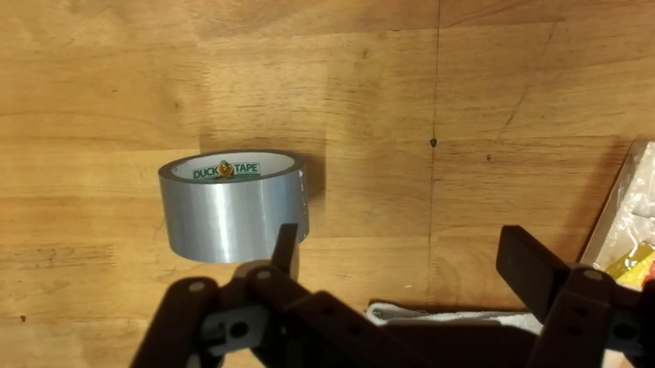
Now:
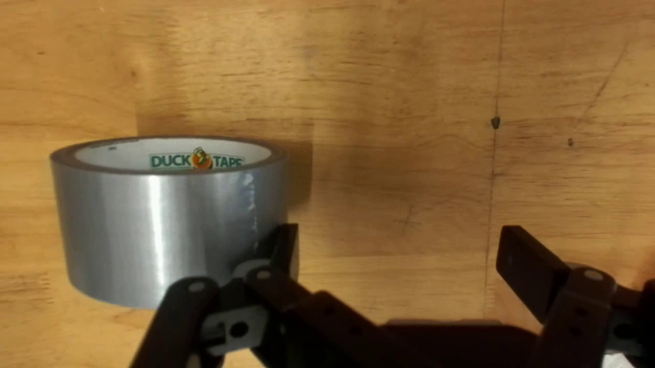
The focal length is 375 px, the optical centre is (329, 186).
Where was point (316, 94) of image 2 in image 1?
[304, 121]
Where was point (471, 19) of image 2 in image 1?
[413, 70]
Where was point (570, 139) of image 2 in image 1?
[488, 155]
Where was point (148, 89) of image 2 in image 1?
[186, 116]
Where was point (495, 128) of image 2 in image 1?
[433, 146]
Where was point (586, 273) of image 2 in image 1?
on the gripper
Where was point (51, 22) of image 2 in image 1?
[121, 70]
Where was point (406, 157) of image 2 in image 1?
[369, 166]
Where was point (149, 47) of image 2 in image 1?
[187, 87]
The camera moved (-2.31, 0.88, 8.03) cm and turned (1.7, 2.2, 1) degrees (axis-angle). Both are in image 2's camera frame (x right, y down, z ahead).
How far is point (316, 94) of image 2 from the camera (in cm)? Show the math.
In image 1: (304, 121)
Lens distortion: small
Without the rotation = (304, 121) rotated by (-1.7, -2.2, -1) degrees = (289, 133)
Parallax in y = 133 - 94 = 39 px
Pixels from centre = 133 - 186 = -53 px
Depth = (focal length * move down - pixels from centre * move ahead) / parallax = (375 * 0.88 - (-53) * 8.03) / 39 = (330 - (-425.59)) / 39 = 755.59 / 39 = 19.4 cm
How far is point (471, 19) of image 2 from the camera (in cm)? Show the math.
In image 1: (413, 70)
Lens distortion: small
Without the rotation = (413, 70) rotated by (-1.7, -2.2, -1) degrees = (395, 82)
Parallax in x = 395 - 471 = -76 px
Pixels from centre = 395 - 329 = 66 px
Depth = (focal length * move right - pixels from centre * move ahead) / parallax = (375 * (-2.31) - 66 * 8.03) / (-76) = (-866.25 - 529.98) / (-76) = -1396.23 / (-76) = 18.4 cm
